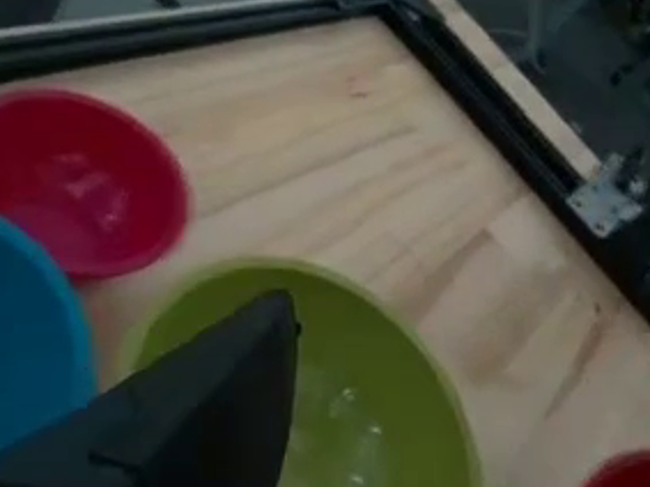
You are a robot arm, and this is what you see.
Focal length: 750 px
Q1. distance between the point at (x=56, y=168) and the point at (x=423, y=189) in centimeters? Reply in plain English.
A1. The point at (x=423, y=189) lies at a distance from the point at (x=56, y=168) of about 32.3 cm.

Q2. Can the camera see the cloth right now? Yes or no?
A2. No.

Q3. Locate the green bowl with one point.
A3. (x=352, y=437)

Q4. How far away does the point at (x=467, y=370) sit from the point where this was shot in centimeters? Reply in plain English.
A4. As far as I can tell, the point at (x=467, y=370) is 54.7 cm from the camera.

